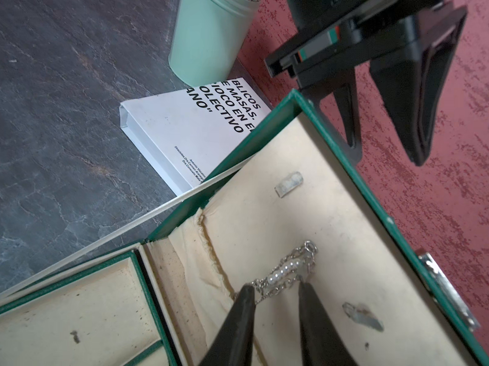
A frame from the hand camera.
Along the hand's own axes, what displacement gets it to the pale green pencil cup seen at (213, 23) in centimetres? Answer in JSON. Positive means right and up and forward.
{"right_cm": -8.9, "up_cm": 14.2, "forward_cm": 29.1}
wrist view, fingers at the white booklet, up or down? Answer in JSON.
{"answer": "up"}
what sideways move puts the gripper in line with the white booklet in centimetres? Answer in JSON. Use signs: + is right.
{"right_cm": -11.7}
